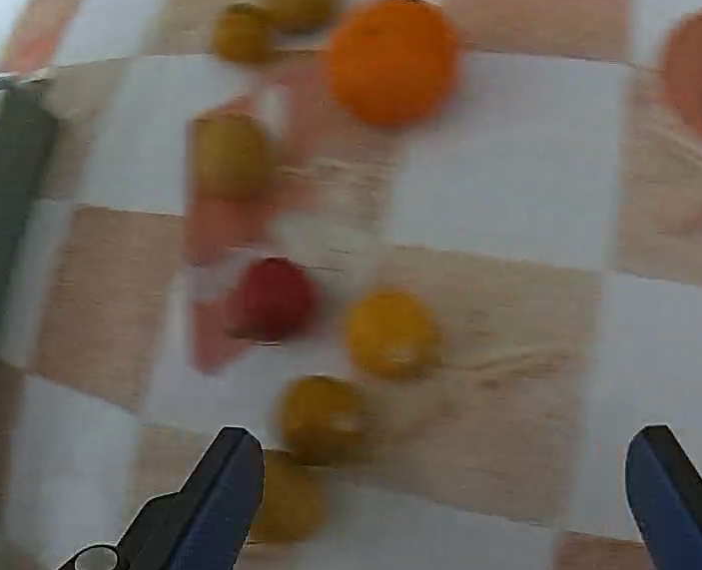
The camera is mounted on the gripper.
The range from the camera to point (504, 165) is 16.7 centimeters.
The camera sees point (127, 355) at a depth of 19.5 centimeters.
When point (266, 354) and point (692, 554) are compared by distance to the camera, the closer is point (692, 554).
